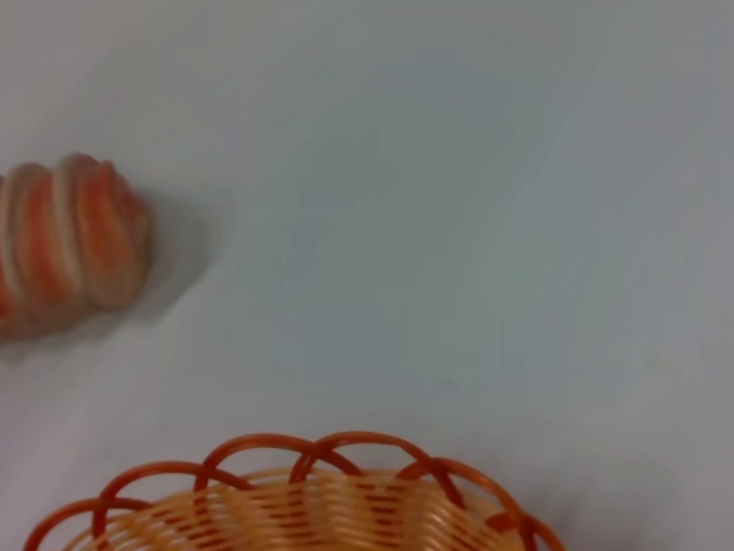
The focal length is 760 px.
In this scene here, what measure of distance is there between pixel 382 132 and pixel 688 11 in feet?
0.41

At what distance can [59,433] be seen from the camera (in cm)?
27.6

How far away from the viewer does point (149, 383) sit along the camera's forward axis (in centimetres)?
27.6

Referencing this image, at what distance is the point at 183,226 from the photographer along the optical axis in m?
0.30

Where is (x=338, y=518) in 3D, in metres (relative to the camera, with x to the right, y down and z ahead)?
(-0.008, 0.065, 0.206)

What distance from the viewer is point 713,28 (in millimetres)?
279

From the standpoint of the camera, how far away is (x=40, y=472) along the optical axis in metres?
0.27

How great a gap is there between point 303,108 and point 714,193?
16.2 centimetres

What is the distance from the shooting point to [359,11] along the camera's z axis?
1.091 ft

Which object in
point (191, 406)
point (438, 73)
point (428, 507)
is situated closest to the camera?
point (428, 507)

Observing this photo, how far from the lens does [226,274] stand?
11.35 inches

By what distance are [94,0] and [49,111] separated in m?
0.07

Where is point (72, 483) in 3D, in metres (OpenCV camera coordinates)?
(-0.101, 0.071, 0.266)

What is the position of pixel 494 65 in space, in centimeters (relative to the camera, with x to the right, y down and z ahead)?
(5.0, -8.3, 29.9)

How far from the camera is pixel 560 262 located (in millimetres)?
253

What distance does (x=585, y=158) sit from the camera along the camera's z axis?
0.881 feet

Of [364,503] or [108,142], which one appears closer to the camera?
[364,503]

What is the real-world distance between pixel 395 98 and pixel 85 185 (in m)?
0.12

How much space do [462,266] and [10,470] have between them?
0.17 metres

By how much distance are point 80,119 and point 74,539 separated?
187 millimetres

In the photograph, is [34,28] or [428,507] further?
[34,28]

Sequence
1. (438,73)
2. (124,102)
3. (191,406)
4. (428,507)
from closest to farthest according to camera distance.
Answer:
(428,507) < (191,406) < (438,73) < (124,102)

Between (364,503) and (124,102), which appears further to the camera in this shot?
(124,102)
